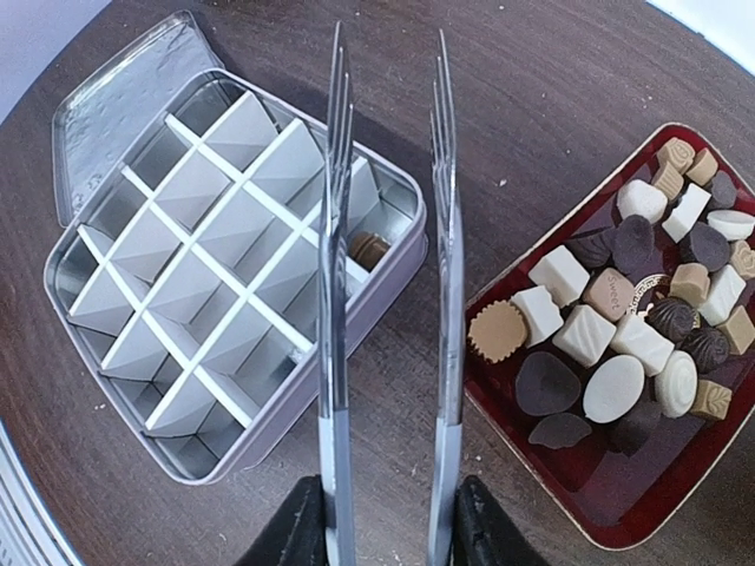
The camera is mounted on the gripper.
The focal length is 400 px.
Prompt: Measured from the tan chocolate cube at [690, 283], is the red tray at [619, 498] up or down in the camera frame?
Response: down

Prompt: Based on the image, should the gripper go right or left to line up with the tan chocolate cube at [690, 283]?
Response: right

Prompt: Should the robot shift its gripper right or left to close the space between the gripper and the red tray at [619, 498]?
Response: right

